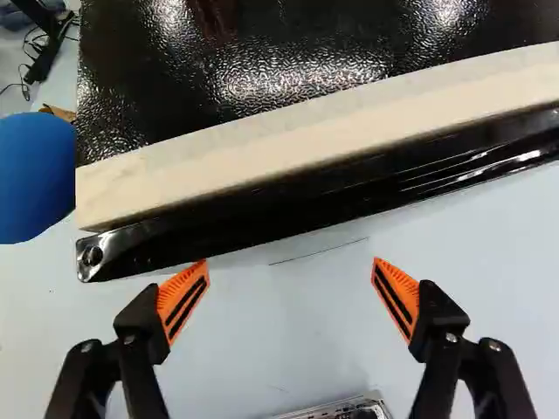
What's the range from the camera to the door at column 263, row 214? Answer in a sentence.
It's 161 mm away.

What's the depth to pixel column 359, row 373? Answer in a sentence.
I'd say 806 mm.

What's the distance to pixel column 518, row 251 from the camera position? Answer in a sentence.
I'd say 860 mm.

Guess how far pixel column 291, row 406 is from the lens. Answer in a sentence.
It's 793 mm away.

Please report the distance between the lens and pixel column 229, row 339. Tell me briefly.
Around 858 mm.

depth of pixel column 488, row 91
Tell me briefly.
Roughly 149 mm from the viewpoint.

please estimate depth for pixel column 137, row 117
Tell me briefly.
About 167 mm.

